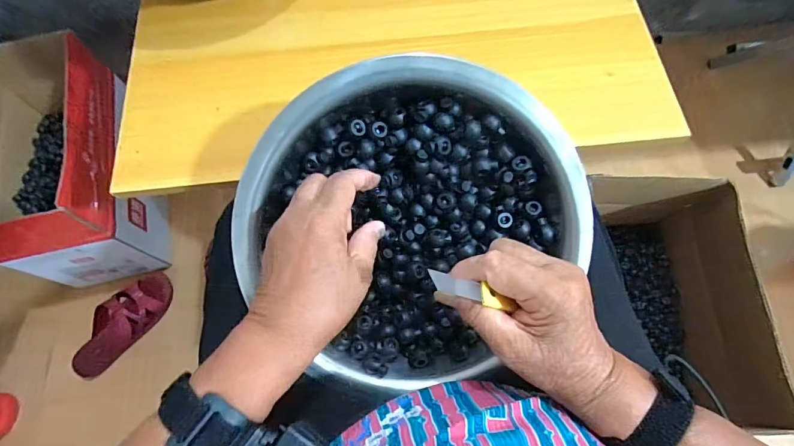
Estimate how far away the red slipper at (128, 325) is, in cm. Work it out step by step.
Edge pixels: (71, 367), (169, 278)
True size across the view ≈ 27.2 cm
Size in the image = √((169 - 71)² + (367 - 278)²) = 132 px
Focal length ≈ 410 px
Depth = focal length × true size / size in the image = 410 × 27.2 / 132 = 84.5 cm
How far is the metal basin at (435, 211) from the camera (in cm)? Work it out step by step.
Edge pixels: (230, 223), (593, 221)
True size across the view ≈ 33.8 cm
Size in the image = √((593 - 230)² + (223 - 221)²) = 363 px
Depth = focal length × true size / size in the image = 410 × 33.8 / 363 = 38.2 cm
